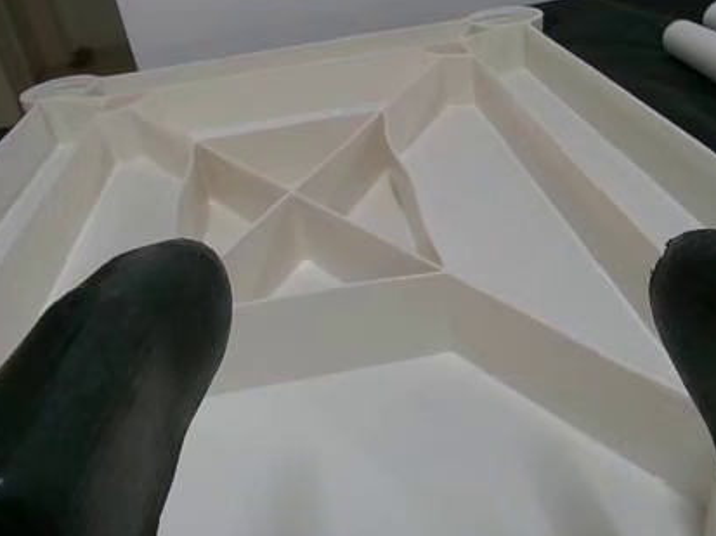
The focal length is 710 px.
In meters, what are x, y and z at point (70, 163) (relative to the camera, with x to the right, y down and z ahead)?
(-0.142, -0.051, 0.346)

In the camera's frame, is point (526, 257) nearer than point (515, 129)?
Yes

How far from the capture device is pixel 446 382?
0.219 metres

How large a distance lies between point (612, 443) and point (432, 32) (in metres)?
0.333

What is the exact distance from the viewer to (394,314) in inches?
8.84

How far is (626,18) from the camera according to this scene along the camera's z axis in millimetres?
481

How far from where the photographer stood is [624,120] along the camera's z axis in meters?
0.316

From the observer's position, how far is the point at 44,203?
1.019 feet

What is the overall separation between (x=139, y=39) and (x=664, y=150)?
1.298ft

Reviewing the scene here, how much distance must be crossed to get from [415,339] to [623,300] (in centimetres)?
7.2

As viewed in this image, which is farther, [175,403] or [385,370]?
[385,370]

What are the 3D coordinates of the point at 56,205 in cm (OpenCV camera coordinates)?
(-13.6, -2.8, 31.7)

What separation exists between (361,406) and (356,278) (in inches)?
2.41

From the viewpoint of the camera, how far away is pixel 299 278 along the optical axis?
266mm

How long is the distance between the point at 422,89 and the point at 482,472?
0.253 m

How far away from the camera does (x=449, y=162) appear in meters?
0.340

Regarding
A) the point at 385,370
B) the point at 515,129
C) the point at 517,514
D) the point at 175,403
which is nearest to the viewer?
the point at 175,403

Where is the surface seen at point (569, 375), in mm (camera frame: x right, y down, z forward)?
(60, 30, 199)

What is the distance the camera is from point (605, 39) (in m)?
0.457

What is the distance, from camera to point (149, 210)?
33.0 cm

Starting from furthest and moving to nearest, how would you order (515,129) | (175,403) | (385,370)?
(515,129), (385,370), (175,403)

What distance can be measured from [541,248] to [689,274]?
0.177 m

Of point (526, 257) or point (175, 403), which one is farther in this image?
point (526, 257)
